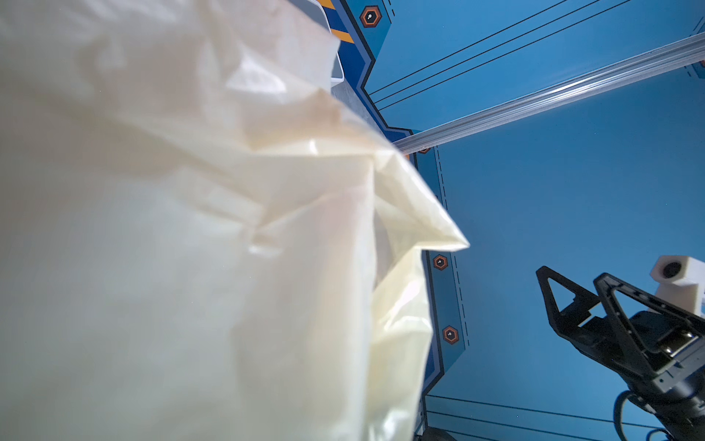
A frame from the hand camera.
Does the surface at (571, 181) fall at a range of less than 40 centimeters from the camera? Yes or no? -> No.
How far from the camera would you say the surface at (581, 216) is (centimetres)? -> Roughly 64.2 centimeters.
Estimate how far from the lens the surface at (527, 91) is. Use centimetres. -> Roughly 72.9 centimeters.
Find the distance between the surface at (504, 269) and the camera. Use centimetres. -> Roughly 69.5 centimeters.
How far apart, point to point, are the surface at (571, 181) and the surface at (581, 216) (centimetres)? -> Roughly 9.4 centimeters.
